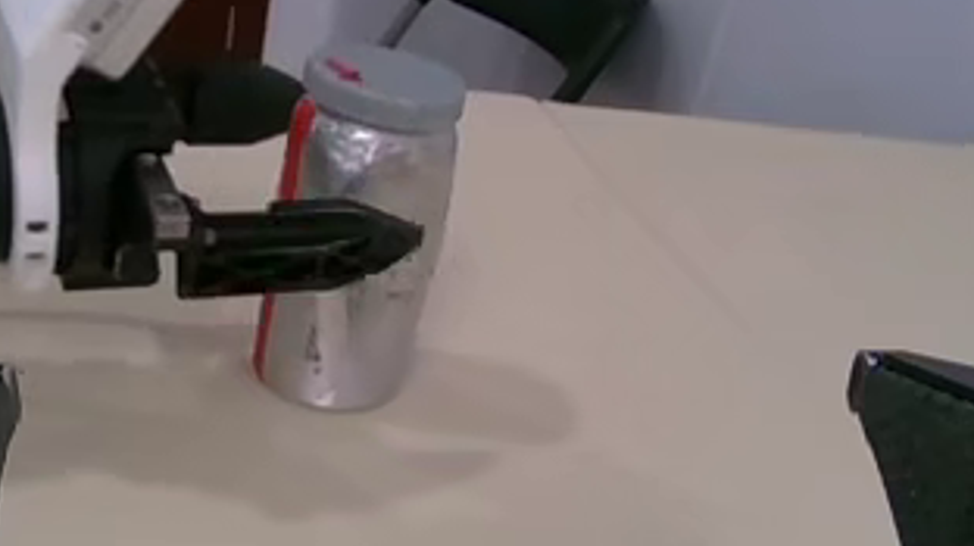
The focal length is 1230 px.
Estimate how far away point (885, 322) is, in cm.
53.6
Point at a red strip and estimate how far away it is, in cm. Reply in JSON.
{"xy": [307, 107], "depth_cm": 37.7}
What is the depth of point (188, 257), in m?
0.334
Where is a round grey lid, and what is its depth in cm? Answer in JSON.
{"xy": [376, 88], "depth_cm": 37.1}
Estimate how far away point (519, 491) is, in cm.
38.0
